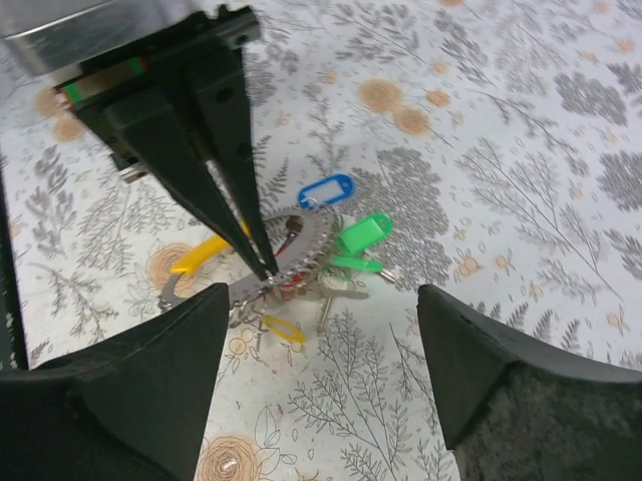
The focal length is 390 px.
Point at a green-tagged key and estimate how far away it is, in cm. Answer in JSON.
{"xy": [371, 229], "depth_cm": 30.7}
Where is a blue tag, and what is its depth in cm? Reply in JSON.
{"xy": [333, 189], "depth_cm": 31.1}
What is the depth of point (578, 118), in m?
0.356
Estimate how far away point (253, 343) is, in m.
0.279
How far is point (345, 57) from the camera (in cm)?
38.3
